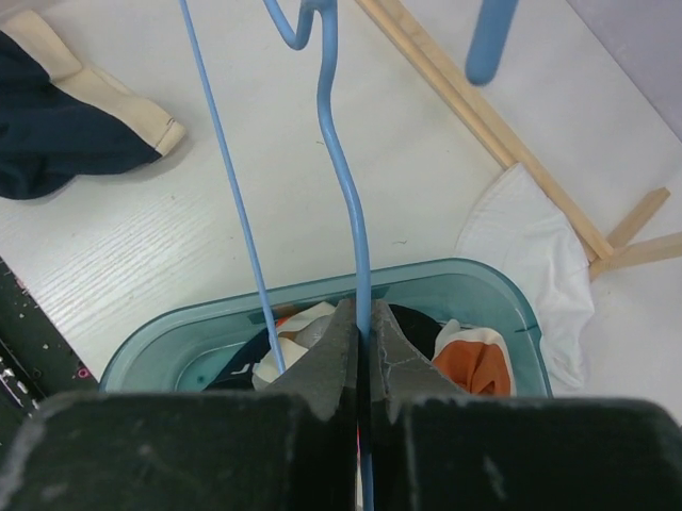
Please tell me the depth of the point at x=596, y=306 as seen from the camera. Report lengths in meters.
0.509

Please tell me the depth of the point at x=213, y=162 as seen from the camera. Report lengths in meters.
0.478

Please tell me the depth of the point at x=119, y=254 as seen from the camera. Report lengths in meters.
0.450

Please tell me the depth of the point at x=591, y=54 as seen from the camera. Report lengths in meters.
0.573

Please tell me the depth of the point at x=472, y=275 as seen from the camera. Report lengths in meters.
0.403

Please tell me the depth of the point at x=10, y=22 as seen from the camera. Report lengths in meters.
0.451

